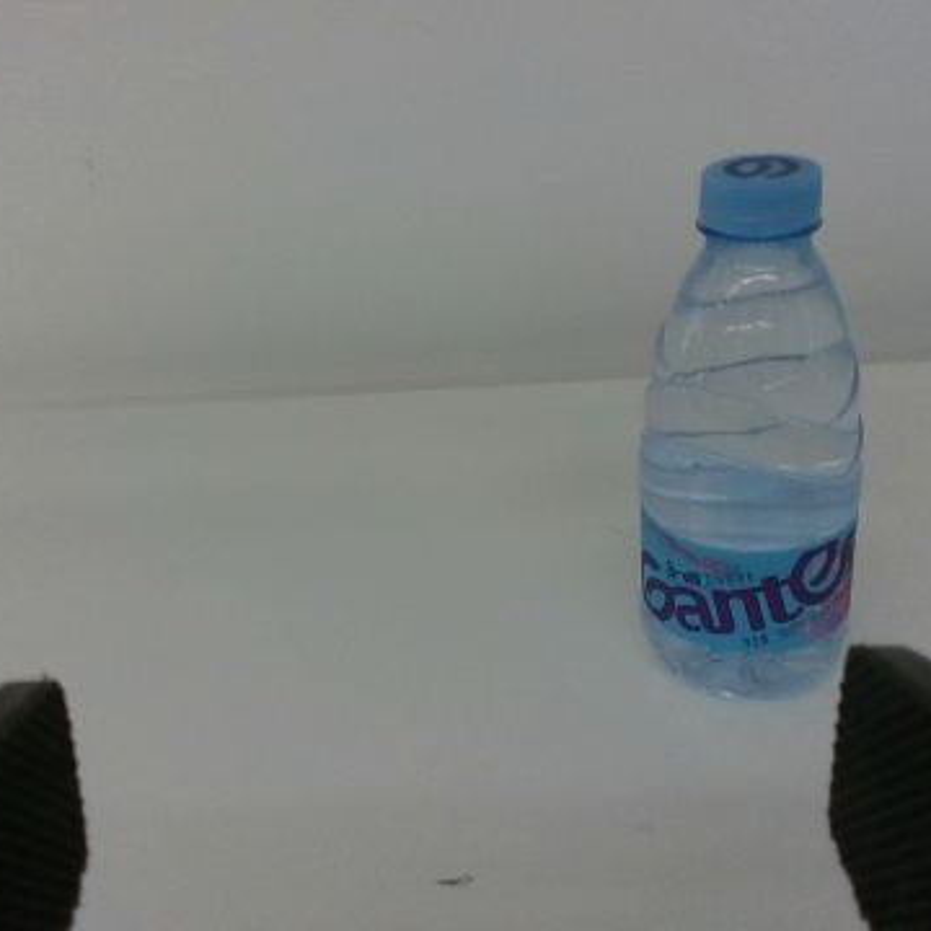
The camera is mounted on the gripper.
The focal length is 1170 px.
Query: With col = 1 - int(2 * x / width), which index would the blue cap at pixel [764, 190] get, column 1 or column 0?
Result: Column 0.
Query: To push the bottle at pixel [753, 438] off the nearer of the photo's left and right edges, which side of it do I poke, left or right?
Result: Left.
Query: Which vertical rule-of-thirds line is the bottle at pixel [753, 438] farther from: left or right?
Result: Left.
